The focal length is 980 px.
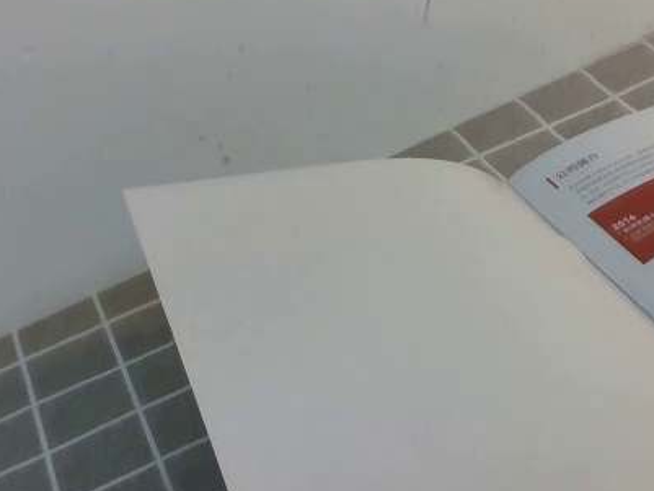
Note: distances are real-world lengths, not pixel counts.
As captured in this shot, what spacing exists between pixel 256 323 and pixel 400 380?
0.217 feet

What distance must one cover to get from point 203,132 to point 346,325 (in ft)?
0.674

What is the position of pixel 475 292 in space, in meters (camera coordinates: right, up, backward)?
(0.070, -0.022, -0.459)

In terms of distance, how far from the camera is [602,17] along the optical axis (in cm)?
67.9

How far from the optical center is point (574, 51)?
26.93 inches

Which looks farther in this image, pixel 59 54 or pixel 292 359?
pixel 59 54

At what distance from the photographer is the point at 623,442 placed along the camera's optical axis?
390 millimetres

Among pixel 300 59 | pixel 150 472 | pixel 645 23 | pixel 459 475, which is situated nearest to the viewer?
pixel 459 475

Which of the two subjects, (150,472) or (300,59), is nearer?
(150,472)

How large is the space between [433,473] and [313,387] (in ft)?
0.197

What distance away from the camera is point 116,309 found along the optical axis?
0.587 meters

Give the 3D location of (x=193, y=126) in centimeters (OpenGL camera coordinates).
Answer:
(-7.8, 6.9, -58.0)

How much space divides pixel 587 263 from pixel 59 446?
0.284 metres

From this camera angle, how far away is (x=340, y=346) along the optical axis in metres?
0.415

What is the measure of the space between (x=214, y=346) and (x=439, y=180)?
0.614 ft

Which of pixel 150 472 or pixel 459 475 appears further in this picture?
pixel 150 472

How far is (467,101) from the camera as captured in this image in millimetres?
665

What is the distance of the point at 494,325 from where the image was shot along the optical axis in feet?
1.448

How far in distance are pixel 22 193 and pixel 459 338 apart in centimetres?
26.6

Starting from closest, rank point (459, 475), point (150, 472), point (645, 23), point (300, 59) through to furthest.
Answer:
point (459, 475) → point (150, 472) → point (300, 59) → point (645, 23)

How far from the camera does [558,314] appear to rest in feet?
1.486

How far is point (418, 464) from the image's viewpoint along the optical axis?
36.7cm

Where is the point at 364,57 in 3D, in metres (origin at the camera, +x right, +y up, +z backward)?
(0.023, 0.114, -0.610)
